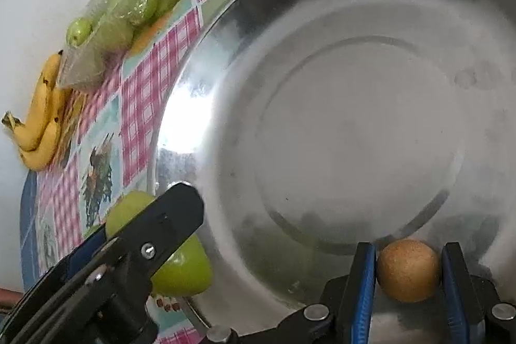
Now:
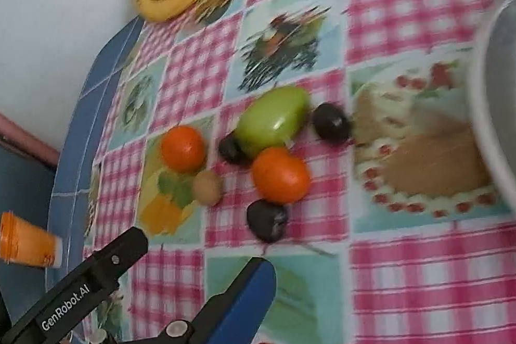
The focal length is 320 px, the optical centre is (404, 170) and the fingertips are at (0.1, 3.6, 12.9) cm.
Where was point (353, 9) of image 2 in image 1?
[124, 128]
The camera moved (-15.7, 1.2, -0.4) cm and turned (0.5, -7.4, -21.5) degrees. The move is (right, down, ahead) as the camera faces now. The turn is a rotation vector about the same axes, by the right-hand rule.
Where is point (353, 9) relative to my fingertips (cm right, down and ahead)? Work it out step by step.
In image 1: (124, 128)
Lens distortion: too large to triangulate
Depth: about 24.4 cm
Right of the camera: about -4.3 cm
Down from the camera: about -13.6 cm
Offset = (right, down, depth) - fingertips = (-4.3, -13.6, 24.4) - (0.1, 3.6, 12.9) = (-4.4, -17.2, 11.5) cm
Would the fingertips close on that exact spot? no
